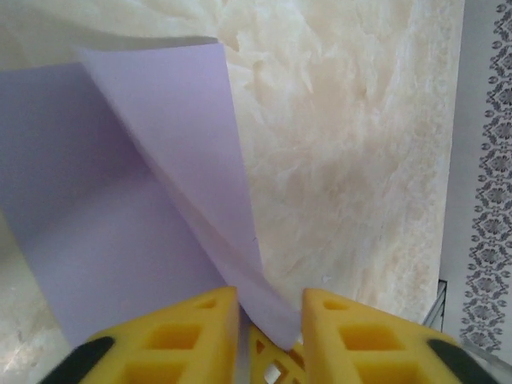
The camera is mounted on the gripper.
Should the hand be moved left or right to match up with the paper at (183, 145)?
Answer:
left
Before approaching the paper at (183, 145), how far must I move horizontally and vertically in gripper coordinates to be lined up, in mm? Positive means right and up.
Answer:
(-37, 23)
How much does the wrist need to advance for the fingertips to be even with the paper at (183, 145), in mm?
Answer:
66
